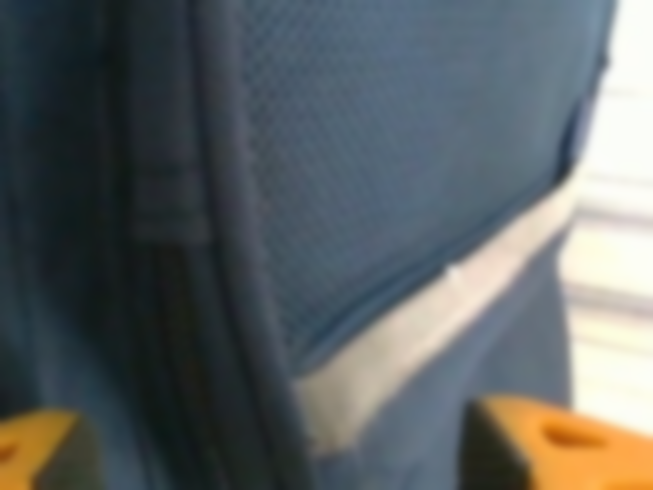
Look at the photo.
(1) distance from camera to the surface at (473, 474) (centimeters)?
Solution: 9.5
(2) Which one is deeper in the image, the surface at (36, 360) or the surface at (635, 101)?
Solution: surface at (635, 101)
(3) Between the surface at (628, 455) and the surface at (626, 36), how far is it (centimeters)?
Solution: 68.3
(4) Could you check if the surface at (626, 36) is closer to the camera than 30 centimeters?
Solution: No.
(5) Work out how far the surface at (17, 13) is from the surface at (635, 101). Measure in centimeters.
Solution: 68.3
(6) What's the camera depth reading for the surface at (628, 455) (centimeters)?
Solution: 8.0
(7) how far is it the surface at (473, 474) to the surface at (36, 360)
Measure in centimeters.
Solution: 5.1
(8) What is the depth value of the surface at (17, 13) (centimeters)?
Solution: 8.0
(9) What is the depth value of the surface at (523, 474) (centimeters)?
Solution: 7.7
